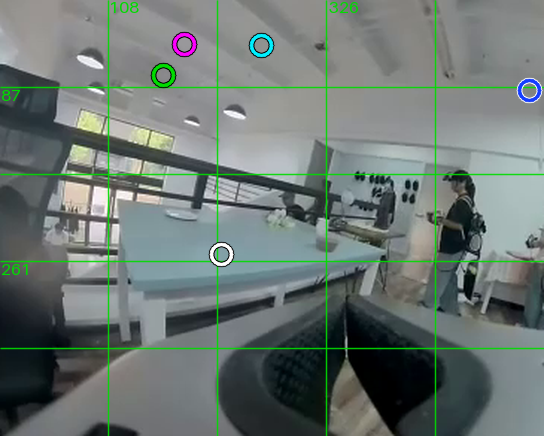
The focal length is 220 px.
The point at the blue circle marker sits one hundred forty-eight centimetres from the camera.
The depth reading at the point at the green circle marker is five hundred twenty-six centimetres.
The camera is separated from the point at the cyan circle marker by three hundred eighty-seven centimetres.
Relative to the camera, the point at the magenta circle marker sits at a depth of four hundred eleven centimetres.
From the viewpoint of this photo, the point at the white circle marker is seventy-two centimetres away.
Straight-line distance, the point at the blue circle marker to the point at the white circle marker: four hundred twenty-one centimetres.
